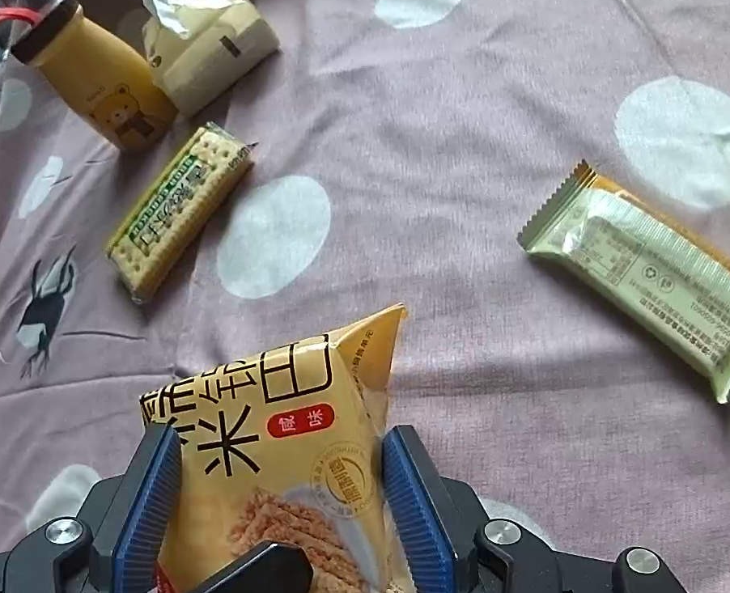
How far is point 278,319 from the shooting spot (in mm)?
216

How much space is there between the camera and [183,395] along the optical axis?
119mm

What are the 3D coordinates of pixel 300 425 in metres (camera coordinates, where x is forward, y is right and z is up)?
(0.111, -0.014, -0.029)

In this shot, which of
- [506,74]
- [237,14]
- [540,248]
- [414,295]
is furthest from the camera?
[237,14]

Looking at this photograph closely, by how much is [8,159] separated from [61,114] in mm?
85

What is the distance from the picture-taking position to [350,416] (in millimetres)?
111

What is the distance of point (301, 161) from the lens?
257 millimetres

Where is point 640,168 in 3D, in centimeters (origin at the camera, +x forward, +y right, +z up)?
(16.8, 10.9, 4.9)

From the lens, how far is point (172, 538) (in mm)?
109

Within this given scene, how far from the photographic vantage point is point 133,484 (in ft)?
0.28

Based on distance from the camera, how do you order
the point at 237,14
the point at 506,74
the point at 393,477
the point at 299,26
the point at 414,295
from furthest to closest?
the point at 299,26 → the point at 237,14 → the point at 506,74 → the point at 414,295 → the point at 393,477

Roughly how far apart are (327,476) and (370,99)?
20.8 centimetres

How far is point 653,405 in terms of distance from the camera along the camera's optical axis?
0.442 feet

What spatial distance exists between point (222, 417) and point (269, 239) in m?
0.14

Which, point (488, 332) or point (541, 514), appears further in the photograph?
point (488, 332)

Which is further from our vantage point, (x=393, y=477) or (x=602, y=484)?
(x=602, y=484)

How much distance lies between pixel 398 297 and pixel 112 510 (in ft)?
0.45

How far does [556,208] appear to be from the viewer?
0.575 ft

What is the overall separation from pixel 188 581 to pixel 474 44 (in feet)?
0.87

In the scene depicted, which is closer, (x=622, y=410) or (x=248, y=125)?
(x=622, y=410)

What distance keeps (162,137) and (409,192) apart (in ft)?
0.74

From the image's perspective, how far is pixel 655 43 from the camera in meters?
0.19

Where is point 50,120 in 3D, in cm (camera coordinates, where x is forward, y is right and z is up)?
(46.1, -34.9, 20.8)
